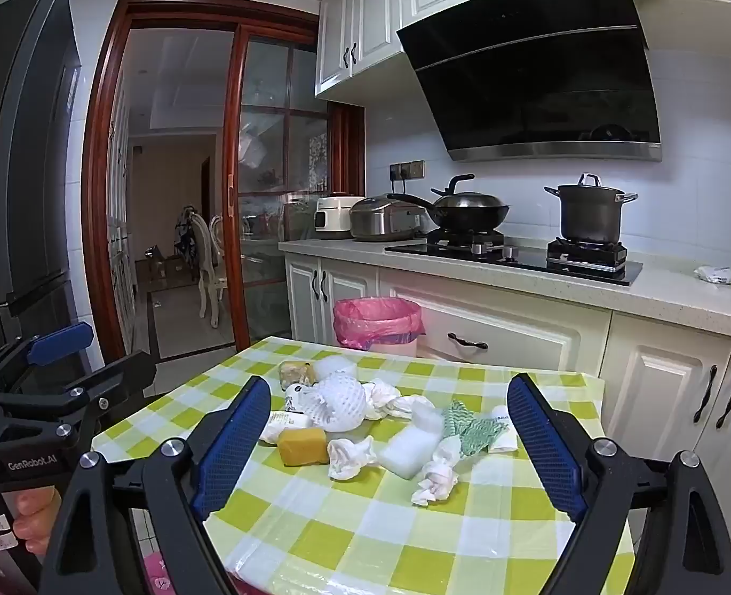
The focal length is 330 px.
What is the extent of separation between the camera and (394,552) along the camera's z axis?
0.274 m

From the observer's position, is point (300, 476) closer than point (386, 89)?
Yes

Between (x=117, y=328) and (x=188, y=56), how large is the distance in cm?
288.9

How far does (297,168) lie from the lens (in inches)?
72.90

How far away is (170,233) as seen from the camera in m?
5.022

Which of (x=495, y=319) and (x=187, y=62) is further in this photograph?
(x=187, y=62)

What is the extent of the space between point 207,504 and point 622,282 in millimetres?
748

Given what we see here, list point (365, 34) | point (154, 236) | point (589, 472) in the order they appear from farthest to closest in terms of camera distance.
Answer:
1. point (154, 236)
2. point (365, 34)
3. point (589, 472)

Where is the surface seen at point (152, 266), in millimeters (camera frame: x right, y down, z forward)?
(-3755, -518, 4915)

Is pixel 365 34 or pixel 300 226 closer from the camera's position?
pixel 365 34

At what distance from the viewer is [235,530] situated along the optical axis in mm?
296

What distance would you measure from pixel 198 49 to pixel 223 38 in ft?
1.036

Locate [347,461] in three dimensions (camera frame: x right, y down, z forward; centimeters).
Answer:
(-2.6, 20.8, 38.4)

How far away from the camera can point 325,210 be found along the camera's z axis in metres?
1.654

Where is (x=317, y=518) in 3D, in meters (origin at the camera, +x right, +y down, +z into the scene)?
(-0.062, 0.262, 0.325)

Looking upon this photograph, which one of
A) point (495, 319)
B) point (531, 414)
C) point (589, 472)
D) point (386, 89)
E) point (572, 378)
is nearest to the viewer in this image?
point (589, 472)

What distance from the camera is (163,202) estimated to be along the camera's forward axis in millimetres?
4806

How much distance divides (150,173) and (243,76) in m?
4.423

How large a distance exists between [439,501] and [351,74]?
1684mm

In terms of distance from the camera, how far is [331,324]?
1438 millimetres

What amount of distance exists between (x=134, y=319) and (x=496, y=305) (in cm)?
372.2

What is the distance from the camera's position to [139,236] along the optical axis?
464.7cm

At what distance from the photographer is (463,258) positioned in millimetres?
896
